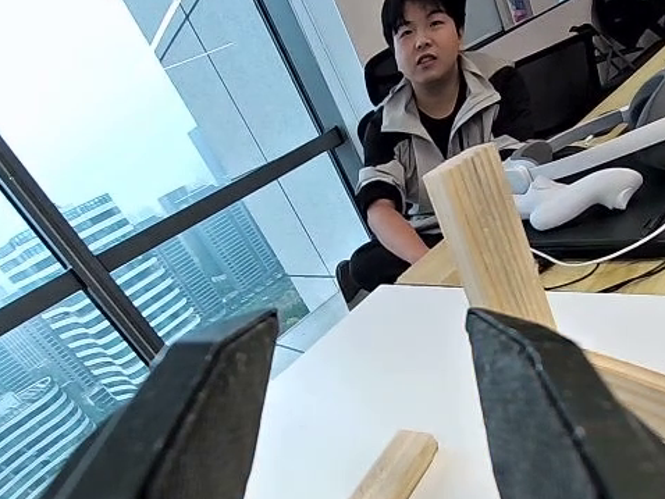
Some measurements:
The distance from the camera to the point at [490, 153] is 8.0 in.
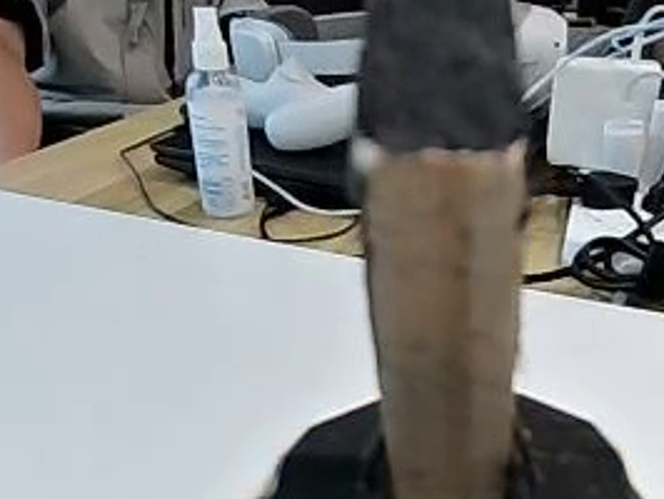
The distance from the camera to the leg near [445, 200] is 2.3 in.
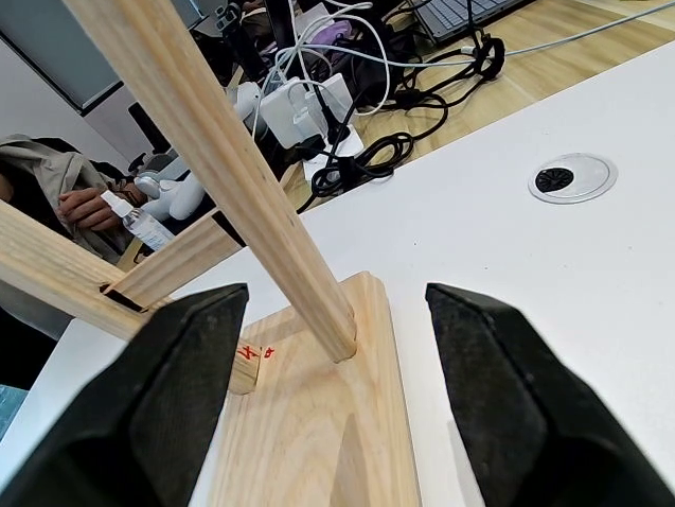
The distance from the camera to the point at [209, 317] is 3.0 in.
